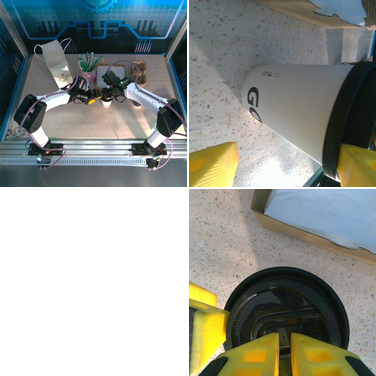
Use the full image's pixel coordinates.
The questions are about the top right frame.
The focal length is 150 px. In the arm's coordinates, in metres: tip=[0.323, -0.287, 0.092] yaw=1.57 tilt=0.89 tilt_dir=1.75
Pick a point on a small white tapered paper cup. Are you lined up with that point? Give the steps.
Small white tapered paper cup: at (295, 106)
Going straight down, the gripper lands at: (217, 112)
Gap right in the image ≈ 0.017 m
Gap up in the image ≈ 0.022 m
Image right, in the arm's axes = (cos(yaw), sin(yaw)) = (cos(1.57), sin(1.57)) = (0.001, 1.000)
Image up, in the arm's axes = (-sin(yaw), cos(yaw)) = (-1.000, 0.001)
Move = gap right × image right + gap up × image up = 0.017 × (0.001, 1.000) + 0.022 × (-1.000, 0.001) = (-0.022, 0.017) m
Target = tip + move = (0.323, -0.287) + (-0.022, 0.017) = (0.301, -0.270) m
Distance to move = √((-0.022)² + 0.017²) = 0.028 m
Lined up (within 0.02 m)? 0.028 ≥ 0.02, so no
